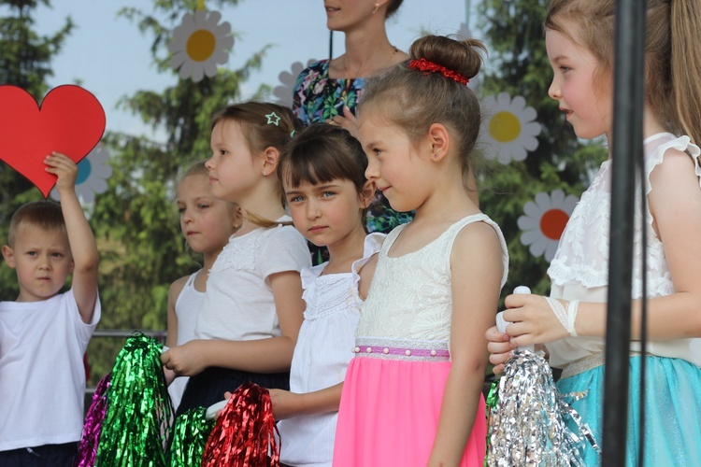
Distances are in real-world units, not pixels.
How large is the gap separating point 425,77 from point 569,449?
95 cm

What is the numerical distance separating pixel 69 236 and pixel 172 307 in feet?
2.56

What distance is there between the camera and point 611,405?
152 centimetres

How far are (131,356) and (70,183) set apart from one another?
3.18ft

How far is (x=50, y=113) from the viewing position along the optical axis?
4754 millimetres

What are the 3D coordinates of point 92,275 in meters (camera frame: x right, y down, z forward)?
(-0.67, 0.11, 4.79)

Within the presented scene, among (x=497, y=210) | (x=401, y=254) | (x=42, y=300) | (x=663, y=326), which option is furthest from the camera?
(x=497, y=210)

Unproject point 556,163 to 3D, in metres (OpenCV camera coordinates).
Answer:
(1.01, -0.34, 9.07)

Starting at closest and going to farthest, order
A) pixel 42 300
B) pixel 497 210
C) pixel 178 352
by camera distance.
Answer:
pixel 178 352, pixel 42 300, pixel 497 210

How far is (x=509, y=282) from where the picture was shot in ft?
29.8

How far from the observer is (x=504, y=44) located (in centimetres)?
919

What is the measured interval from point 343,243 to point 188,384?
603mm

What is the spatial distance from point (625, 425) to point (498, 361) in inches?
49.2

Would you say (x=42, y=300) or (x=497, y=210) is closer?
(x=42, y=300)

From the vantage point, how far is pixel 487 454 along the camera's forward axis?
105 inches

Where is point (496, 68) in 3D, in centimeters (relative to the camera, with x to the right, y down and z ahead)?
(72, -82, 913)

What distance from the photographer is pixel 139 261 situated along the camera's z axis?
31.7 ft

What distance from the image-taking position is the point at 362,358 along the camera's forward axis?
328 cm

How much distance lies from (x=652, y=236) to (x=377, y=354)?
63 cm

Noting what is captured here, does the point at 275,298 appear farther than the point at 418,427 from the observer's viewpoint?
Yes

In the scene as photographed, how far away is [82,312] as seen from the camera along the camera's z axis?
4.91 m

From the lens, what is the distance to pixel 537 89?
9.07 meters

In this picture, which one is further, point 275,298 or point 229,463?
point 275,298
